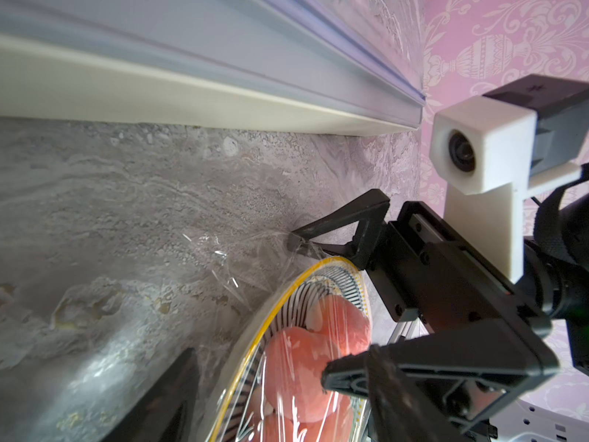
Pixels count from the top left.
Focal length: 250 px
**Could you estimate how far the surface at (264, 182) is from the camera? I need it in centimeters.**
The depth is 16.5 cm.

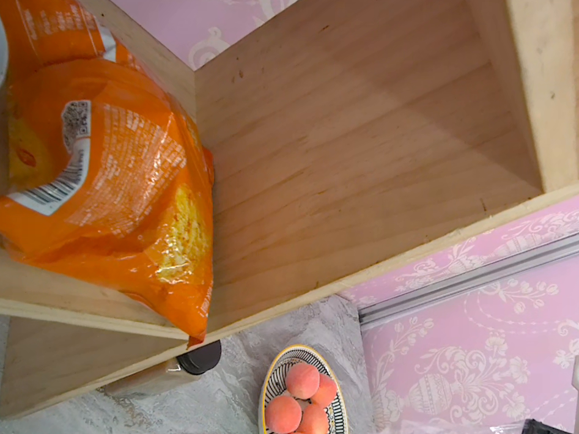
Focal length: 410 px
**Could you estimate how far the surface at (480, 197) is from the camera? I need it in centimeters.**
The depth is 18.0 cm.

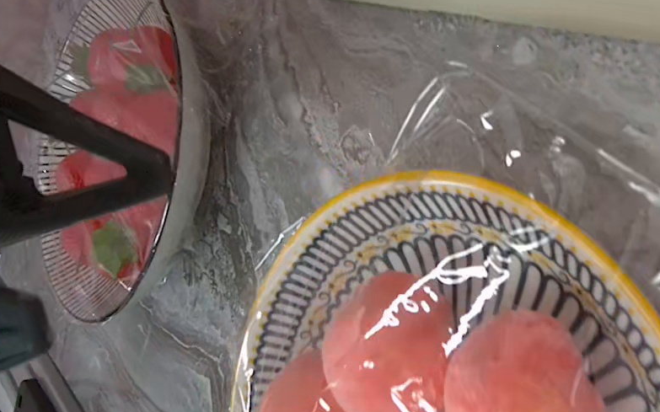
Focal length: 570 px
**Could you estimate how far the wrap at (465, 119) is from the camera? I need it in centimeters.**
The depth is 22.4 cm.

